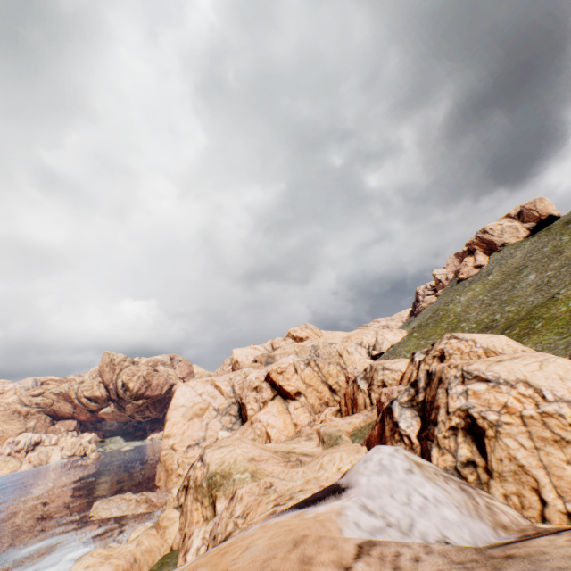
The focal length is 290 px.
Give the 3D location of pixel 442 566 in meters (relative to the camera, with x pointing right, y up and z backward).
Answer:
(1.40, -2.50, -2.54)

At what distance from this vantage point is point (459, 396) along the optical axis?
14844 mm

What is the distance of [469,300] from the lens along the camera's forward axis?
73.9 m

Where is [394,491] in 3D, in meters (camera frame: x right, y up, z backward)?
(1.89, -3.55, -4.93)

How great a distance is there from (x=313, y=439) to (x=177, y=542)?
16826 mm

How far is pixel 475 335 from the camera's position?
28.6m

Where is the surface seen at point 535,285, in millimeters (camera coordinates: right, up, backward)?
(51991, -93, -59312)

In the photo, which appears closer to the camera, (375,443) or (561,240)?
(375,443)

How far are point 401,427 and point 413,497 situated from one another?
14.2m

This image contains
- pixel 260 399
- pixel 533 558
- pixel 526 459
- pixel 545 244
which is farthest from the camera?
pixel 545 244

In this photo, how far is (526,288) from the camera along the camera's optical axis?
61469 mm

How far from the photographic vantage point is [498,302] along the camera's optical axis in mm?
65125

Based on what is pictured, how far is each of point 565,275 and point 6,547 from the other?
9875 centimetres

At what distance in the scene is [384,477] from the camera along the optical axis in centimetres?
520

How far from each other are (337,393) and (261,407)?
17.2 metres

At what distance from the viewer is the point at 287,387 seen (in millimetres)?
63500

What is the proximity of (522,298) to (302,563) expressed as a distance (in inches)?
2864

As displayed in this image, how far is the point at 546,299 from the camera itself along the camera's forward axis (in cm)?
4775

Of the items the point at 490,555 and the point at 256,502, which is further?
the point at 256,502

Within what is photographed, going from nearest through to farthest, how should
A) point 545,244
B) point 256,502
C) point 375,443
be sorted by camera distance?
point 256,502
point 375,443
point 545,244

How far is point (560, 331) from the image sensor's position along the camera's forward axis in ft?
110

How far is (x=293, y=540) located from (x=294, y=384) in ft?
208

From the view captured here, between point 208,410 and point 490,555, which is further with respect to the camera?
point 208,410
